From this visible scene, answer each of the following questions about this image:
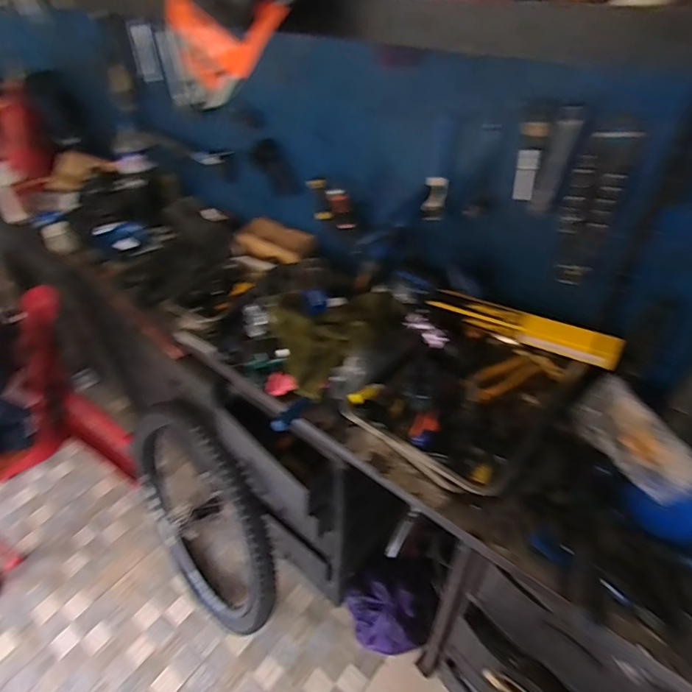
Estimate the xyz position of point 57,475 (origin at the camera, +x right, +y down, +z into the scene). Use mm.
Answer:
(-1130, 508, 1773)

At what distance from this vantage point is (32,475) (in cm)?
176.8

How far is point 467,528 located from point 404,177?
0.699 meters

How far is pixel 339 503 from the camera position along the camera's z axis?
1.030 meters

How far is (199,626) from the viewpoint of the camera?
135.6cm

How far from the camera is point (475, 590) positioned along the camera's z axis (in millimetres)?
853

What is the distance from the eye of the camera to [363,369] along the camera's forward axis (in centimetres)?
82.5

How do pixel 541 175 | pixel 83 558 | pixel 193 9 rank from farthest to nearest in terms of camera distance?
1. pixel 83 558
2. pixel 541 175
3. pixel 193 9

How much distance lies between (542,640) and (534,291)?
1.883 feet

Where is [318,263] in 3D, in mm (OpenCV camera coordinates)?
(-65, -192, 1060)

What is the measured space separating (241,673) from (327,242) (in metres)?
1.219

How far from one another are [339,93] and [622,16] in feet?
1.668

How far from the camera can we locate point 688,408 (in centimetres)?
72.3

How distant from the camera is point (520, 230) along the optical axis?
2.657ft

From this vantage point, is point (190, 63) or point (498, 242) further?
point (498, 242)

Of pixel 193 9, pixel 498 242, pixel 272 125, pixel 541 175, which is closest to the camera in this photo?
pixel 193 9

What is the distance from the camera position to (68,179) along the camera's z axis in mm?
1601

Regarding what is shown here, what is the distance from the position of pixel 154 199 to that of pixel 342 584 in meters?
1.298

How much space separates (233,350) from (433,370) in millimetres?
424

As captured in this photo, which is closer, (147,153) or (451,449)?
(451,449)

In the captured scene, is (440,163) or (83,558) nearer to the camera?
(440,163)

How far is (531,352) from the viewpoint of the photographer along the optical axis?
2.776 ft

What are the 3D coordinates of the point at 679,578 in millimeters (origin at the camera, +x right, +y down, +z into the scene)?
(460, 321, 626)
